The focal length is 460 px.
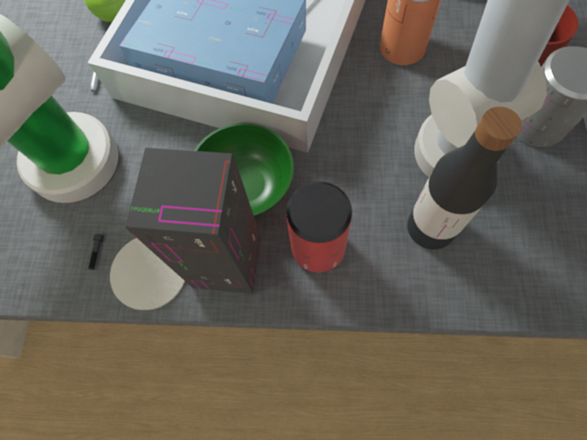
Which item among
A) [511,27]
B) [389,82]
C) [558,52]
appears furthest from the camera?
[389,82]

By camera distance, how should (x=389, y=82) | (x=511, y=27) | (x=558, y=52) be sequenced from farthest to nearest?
(x=389, y=82) > (x=558, y=52) > (x=511, y=27)

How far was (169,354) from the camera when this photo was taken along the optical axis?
1.17 meters

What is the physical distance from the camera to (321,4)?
706 millimetres

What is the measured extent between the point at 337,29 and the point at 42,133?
0.38 meters

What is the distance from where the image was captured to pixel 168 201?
36.3 centimetres

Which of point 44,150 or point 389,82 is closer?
point 44,150

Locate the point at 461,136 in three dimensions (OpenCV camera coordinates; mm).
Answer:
(180, -89, 490)

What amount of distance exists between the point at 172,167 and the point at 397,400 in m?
0.94

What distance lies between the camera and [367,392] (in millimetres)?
1113

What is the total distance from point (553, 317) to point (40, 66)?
0.61 metres

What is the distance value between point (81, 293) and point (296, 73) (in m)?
0.41

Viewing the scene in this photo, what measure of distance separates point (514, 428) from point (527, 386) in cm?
10.4

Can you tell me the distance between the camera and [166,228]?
355 millimetres

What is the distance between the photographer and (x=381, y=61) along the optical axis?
2.182ft

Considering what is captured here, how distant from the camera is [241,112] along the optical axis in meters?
0.58

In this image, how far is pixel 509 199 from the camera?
0.58m

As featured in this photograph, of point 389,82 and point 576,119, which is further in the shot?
point 389,82

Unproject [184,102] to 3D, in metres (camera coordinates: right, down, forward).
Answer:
(-0.144, -0.156, 0.603)

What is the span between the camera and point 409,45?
0.62 metres

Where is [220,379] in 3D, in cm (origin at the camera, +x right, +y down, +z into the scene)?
(-18.2, 39.9, 114.0)

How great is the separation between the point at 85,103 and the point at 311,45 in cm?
34.1
